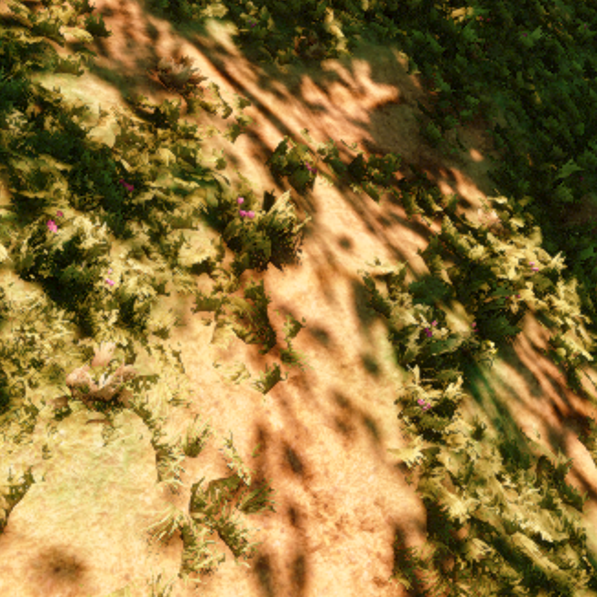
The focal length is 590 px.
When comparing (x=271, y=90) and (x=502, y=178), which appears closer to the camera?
(x=271, y=90)

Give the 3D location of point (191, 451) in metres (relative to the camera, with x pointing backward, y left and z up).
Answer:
(-3.77, 0.70, -0.95)

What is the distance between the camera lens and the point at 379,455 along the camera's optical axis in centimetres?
455

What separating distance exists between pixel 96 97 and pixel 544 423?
495 cm

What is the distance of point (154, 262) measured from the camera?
172 inches

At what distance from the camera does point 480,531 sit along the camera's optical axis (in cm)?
463

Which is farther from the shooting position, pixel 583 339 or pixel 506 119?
pixel 506 119

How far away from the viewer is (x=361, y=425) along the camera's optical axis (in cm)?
459

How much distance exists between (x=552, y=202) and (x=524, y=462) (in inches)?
168

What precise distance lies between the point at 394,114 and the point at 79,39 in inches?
159

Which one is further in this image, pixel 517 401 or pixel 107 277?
pixel 517 401

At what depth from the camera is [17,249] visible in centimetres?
379

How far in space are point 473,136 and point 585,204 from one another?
1.97 m

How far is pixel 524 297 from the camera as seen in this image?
21.7 feet

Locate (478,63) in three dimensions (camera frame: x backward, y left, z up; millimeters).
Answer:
(-8822, -2610, 3530)

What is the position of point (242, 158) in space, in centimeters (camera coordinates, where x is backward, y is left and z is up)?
(-551, 56, 137)

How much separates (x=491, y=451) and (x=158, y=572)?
2.89 metres

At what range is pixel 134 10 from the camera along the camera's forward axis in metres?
5.80

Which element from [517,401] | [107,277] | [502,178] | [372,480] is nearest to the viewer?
[107,277]

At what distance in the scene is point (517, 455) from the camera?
5.28 meters

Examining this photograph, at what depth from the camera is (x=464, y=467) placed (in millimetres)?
4868

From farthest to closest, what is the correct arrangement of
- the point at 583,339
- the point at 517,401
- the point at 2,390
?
the point at 583,339 → the point at 517,401 → the point at 2,390

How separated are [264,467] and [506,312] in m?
3.48
